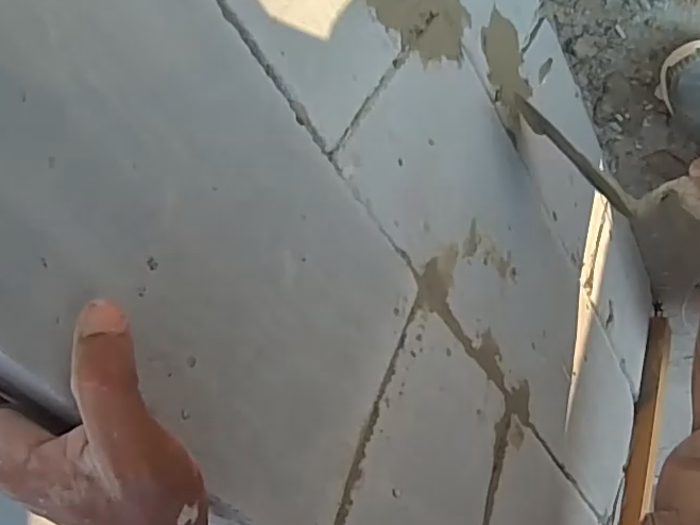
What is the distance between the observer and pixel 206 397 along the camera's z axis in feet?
0.978

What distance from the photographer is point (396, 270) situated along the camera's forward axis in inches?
16.77

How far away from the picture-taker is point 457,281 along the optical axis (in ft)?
1.583

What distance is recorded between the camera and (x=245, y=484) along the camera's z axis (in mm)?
307

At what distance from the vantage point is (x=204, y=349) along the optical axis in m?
0.302

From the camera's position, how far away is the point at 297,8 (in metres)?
0.371

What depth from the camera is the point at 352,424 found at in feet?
1.225
